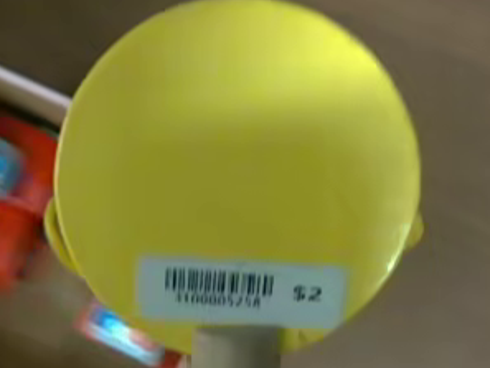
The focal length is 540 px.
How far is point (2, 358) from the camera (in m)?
0.330
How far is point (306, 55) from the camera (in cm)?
7.2
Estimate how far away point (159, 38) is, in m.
0.072
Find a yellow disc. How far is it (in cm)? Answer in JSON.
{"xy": [238, 159], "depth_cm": 7.3}
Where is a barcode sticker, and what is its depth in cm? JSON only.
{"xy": [208, 291], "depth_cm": 7.7}
